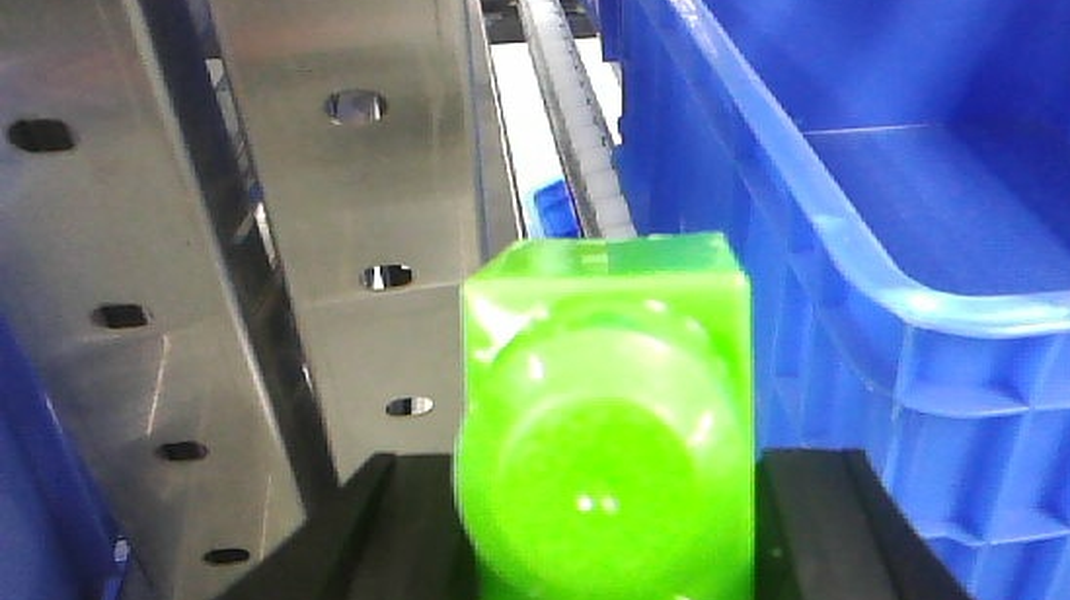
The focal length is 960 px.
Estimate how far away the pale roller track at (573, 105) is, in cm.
76.8
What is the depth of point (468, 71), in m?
0.210
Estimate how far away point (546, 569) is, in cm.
9.1
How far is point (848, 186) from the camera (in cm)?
60.5
